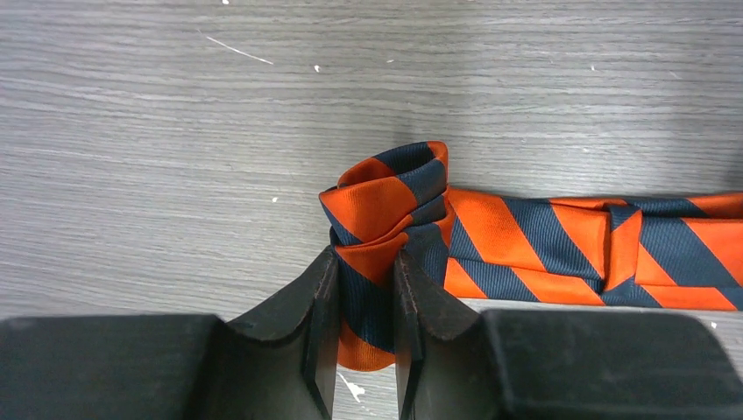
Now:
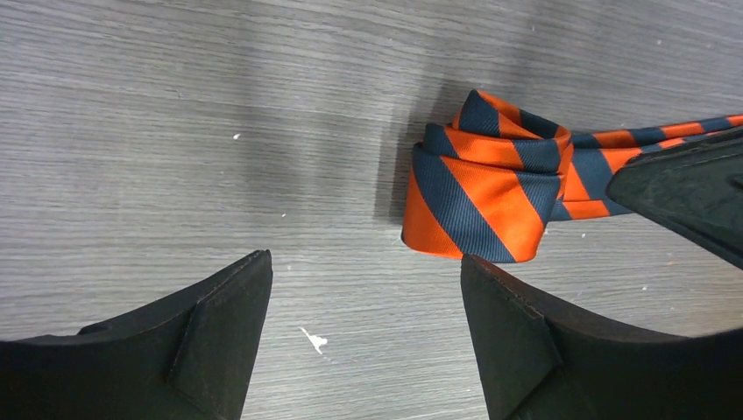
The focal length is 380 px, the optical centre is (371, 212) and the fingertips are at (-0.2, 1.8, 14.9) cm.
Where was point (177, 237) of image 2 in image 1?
[234, 279]
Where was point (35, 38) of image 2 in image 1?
[147, 135]
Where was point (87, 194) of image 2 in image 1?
[177, 242]
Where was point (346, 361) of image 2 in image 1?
[385, 416]
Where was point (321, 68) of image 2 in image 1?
[342, 137]
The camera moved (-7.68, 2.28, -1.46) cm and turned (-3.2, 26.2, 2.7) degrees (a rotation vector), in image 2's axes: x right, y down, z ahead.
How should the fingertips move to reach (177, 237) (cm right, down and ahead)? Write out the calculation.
Match in image 1: (234, 279)
Lens distortion: small
Corrected for the turn = (234, 279) rotated by (3.2, -26.2, -2.7) degrees = (-15, 290)
Disparity in x = -15 - 177 = -192 px
Pixels from centre = -15 - 371 = -386 px
Depth = (focal length * move right - pixels from centre * move ahead) / disparity = (380 * (-7.68) - (-386) * (-1.46)) / (-192) = (-2918.4 - 563.56) / (-192) = -3481.96 / (-192) = 18.1 cm
Right of the camera = (x - centre x) * depth / focal length = (177 - 371) * 18.1 / 380 = -9.2 cm
Down from the camera = (y - centre y) * depth / focal length = (237 - 212) * 18.1 / 380 = 1.2 cm
From the fingertips = (right, down, depth) - fingertips = (-9.2, 1.2, 18.1) - (-0.2, 1.8, 14.9) = (-9.0, -0.6, 3.2) cm
Between the fingers? no
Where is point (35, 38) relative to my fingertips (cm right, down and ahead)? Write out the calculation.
Match in image 1: (147, 135)
Lens distortion: small
Corrected for the turn = (147, 135) rotated by (3.2, -26.2, -2.7) degrees = (-225, 83)
Disparity in x = -225 - 35 = -260 px
Pixels from centre = -225 - 371 = -596 px
Depth = (focal length * move right - pixels from centre * move ahead) / disparity = (380 * (-7.68) - (-596) * (-1.46)) / (-260) = (-2918.4 - 870.16) / (-260) = -3788.56 / (-260) = 14.6 cm
Right of the camera ~ -13.1 cm
Down from the camera ~ -6.8 cm
From the fingertips = (right, down, depth) - fingertips = (-13.1, -6.8, 14.6) - (-0.2, 1.8, 14.9) = (-12.9, -8.6, -0.3) cm
Between the fingers? no
